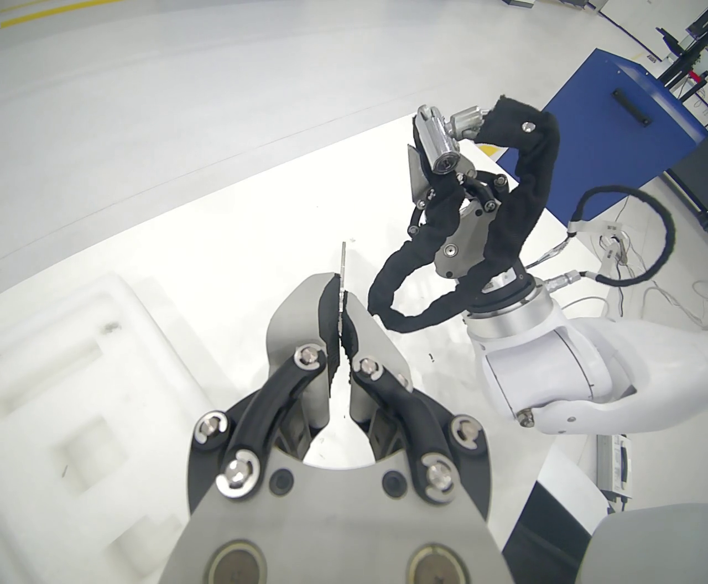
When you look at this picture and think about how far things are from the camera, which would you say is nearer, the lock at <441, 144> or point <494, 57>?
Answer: lock at <441, 144>
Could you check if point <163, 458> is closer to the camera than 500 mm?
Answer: yes
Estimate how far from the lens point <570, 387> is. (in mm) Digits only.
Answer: 209
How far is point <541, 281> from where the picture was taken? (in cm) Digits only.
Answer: 22.2
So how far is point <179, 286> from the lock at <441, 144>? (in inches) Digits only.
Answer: 12.3
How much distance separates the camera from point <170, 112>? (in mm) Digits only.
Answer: 1253
